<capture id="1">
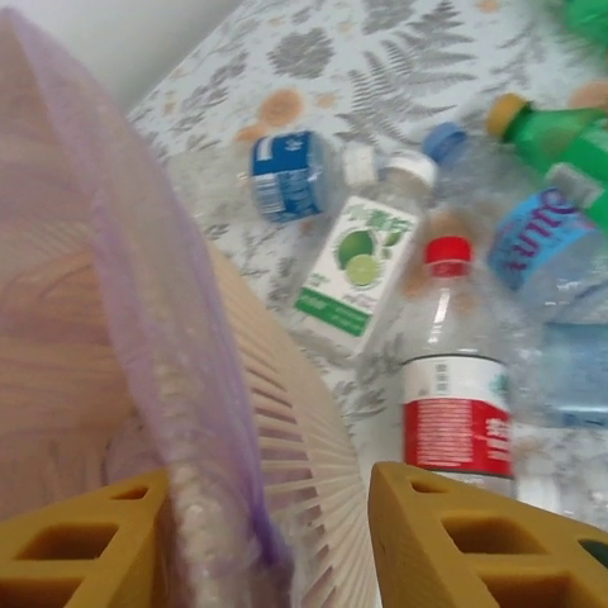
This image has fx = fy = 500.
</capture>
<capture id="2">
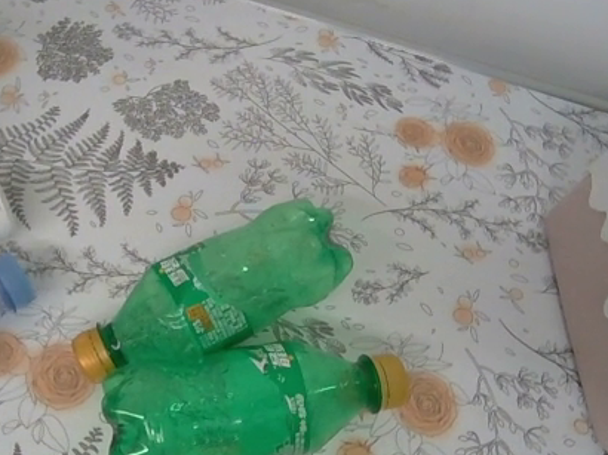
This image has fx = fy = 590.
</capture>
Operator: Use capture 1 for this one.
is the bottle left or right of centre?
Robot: Right
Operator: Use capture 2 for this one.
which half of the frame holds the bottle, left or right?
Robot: Left
